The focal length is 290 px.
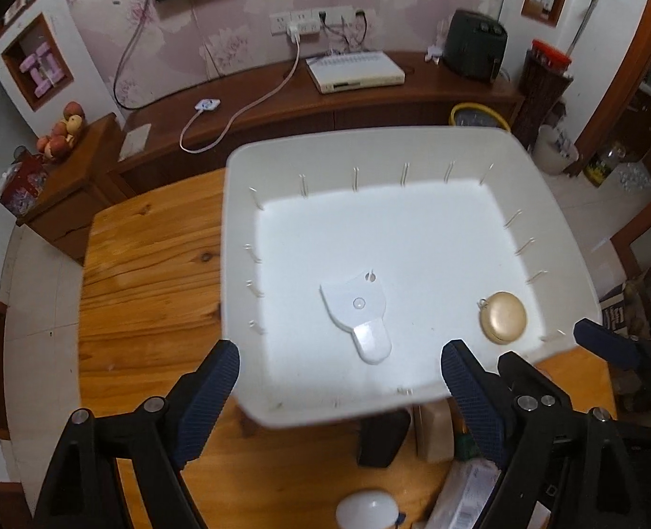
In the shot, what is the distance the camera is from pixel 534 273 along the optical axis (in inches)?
10.07

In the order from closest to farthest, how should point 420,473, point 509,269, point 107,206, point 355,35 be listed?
point 420,473, point 509,269, point 107,206, point 355,35

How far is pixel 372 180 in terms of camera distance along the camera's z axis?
0.315 meters

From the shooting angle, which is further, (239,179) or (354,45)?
(354,45)

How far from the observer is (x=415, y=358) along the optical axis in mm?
246

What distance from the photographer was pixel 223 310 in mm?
185

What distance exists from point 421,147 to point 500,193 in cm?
11.7

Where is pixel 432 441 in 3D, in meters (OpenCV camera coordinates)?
(0.081, 0.137, 0.183)

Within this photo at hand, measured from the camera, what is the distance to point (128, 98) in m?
0.900

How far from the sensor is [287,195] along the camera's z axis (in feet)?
1.041

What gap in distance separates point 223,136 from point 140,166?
0.338 m

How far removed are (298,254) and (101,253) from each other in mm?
280

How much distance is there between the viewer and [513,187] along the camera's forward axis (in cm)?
27.2

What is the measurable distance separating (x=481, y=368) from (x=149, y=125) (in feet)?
4.046

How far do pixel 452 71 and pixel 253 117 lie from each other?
859 mm

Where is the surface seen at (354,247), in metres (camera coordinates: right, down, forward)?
(0.030, -0.017, 0.296)

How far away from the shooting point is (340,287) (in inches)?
10.20

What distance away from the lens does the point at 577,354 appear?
9.03 inches

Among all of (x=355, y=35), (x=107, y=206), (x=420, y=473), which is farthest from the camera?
(x=355, y=35)

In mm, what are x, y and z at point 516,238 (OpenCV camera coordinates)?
(219, -31, 282)

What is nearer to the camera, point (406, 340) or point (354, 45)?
point (406, 340)

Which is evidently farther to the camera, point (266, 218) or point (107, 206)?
point (107, 206)

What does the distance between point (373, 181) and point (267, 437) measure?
286mm
